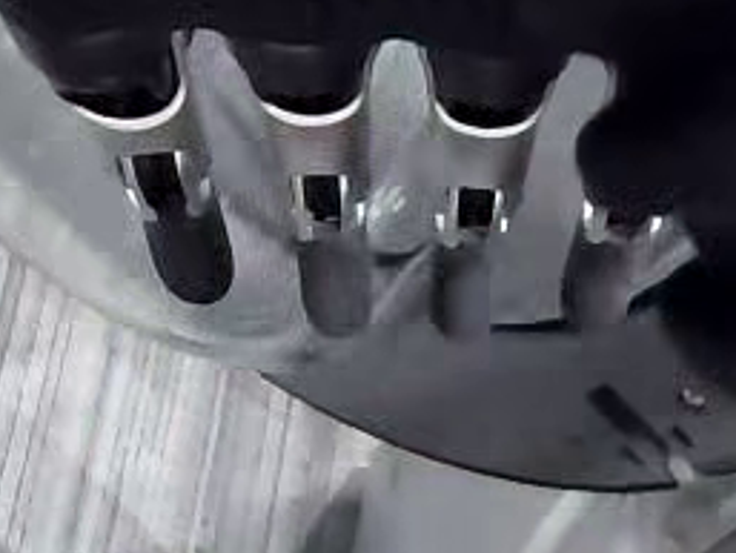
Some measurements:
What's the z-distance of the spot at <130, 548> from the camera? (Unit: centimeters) It's 58.9 cm away.
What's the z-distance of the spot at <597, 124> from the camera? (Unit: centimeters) It's 6.6 cm away.
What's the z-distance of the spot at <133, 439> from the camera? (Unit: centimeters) It's 61.6 cm away.
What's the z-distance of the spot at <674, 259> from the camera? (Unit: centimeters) It's 15.4 cm away.
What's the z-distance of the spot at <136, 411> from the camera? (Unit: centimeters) It's 62.4 cm away.
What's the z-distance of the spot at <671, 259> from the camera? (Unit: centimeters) It's 15.3 cm away.
